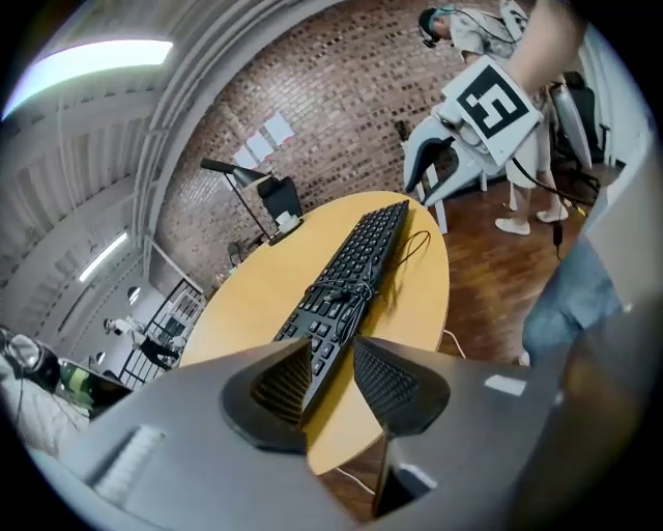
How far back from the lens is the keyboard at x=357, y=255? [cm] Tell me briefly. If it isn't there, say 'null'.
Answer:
Around 26.5 cm.
